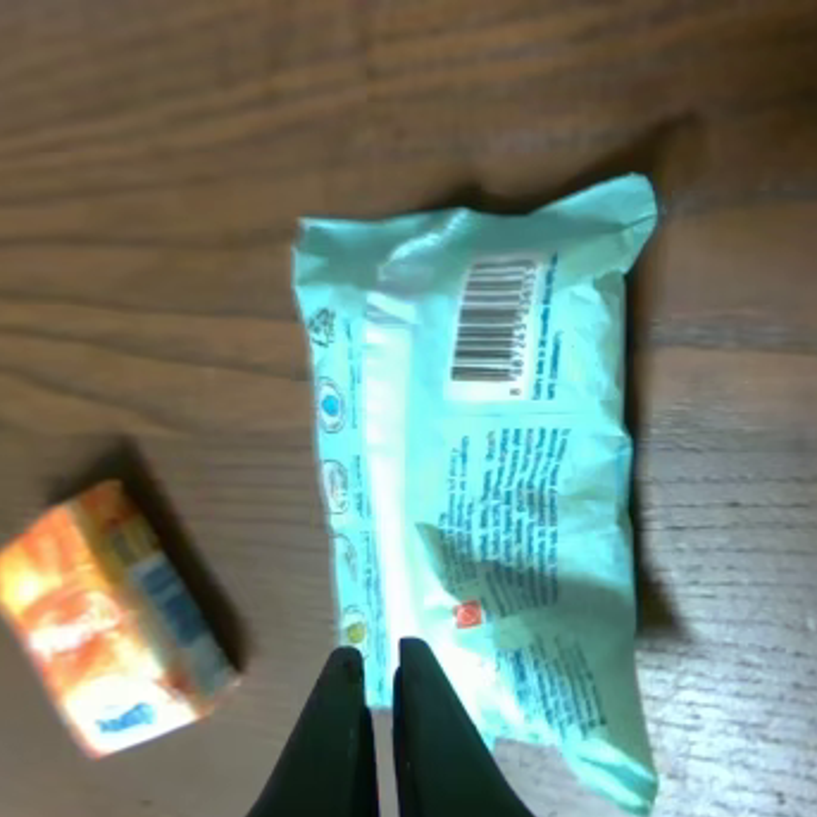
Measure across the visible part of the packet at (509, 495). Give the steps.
True size ≈ 7.0 cm
Endpoints: (322, 495), (627, 495)
Size in the image = 627 - 322 = 305 px
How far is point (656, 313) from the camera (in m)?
0.158
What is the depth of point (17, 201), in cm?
23.3
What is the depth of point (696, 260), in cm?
15.2
